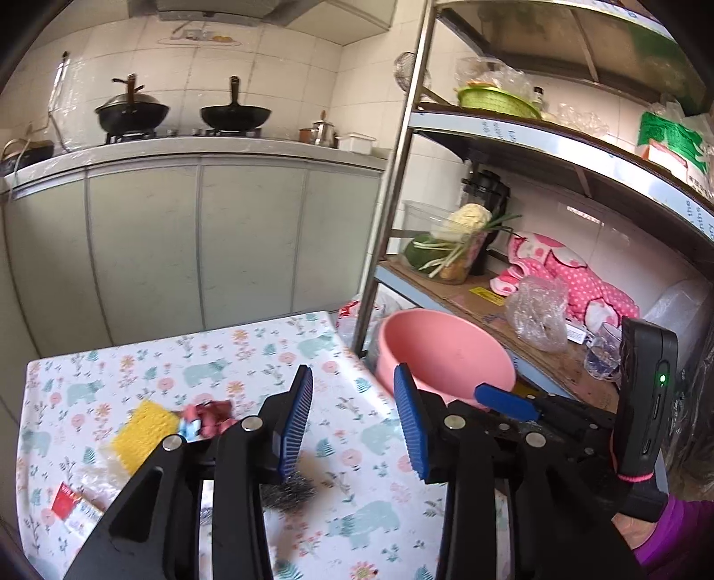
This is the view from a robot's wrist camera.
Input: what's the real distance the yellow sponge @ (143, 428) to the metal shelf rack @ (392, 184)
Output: 0.655 m
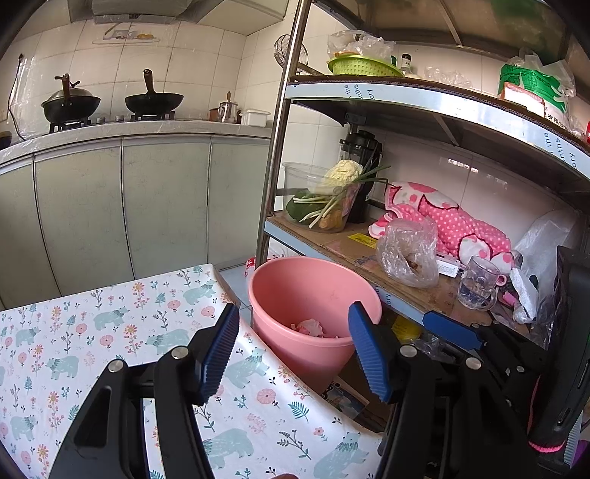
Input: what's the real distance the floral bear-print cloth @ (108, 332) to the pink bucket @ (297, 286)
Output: 0.371 m
